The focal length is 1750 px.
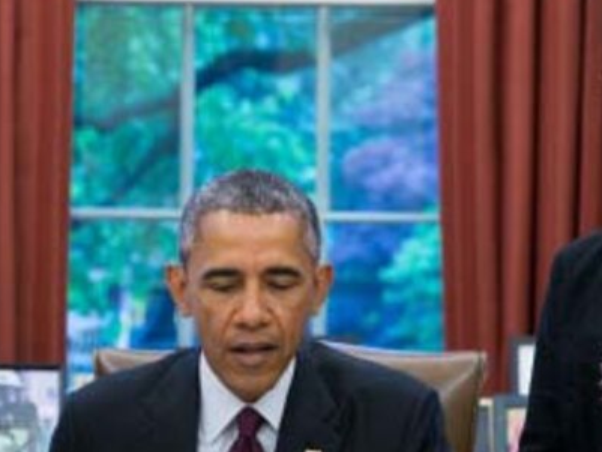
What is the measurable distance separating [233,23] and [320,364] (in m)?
2.44

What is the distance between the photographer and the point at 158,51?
4.60m

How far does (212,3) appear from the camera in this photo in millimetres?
4580

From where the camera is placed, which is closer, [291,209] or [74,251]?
[291,209]

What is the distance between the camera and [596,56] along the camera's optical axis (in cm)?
424

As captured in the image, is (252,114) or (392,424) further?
(252,114)

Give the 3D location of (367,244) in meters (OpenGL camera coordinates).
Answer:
(0.17, -0.05, -4.67)

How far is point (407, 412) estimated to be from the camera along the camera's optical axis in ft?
7.41

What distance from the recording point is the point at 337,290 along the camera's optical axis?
4.67 metres

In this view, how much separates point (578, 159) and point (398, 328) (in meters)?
0.71

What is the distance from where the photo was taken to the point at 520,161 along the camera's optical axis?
4224mm

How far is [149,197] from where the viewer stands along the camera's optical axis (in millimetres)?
4629

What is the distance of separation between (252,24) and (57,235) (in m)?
0.83

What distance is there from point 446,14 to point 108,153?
97cm

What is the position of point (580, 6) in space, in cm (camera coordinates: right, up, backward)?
(66, 52, -425)

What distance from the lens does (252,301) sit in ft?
7.13

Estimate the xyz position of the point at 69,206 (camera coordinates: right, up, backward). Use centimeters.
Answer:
(-57, 5, -430)

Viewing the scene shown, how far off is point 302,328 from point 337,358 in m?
0.10

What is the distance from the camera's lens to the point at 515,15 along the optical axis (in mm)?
4232

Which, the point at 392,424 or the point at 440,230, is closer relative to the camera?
the point at 392,424

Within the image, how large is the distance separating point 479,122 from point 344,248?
613mm
